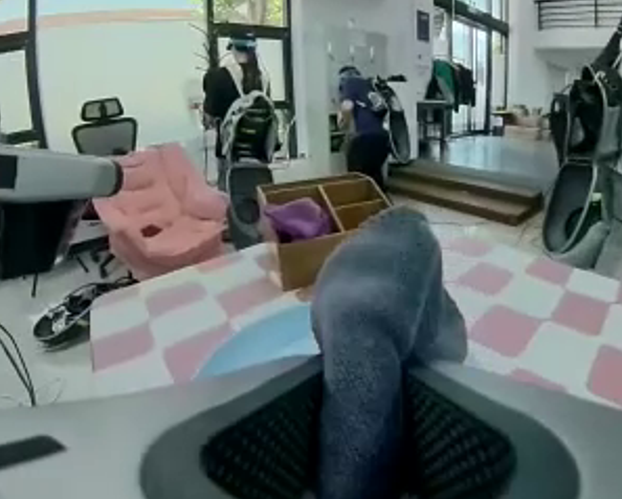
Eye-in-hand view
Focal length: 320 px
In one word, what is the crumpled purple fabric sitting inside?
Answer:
Box
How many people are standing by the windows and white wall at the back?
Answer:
There are two people standing there.
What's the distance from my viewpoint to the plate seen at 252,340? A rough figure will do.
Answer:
I'd say 327 millimeters.
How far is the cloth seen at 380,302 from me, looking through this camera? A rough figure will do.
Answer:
97 millimeters, roughly.
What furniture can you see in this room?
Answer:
There is a pink armchair, a black office chair and a table with a checkered cover.
